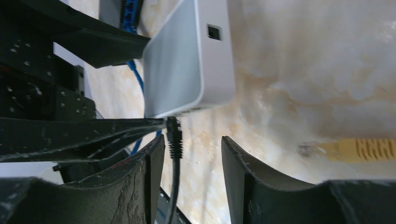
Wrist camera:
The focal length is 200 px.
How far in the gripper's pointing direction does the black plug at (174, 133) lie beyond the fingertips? 0.009 metres
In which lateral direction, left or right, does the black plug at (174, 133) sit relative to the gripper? left
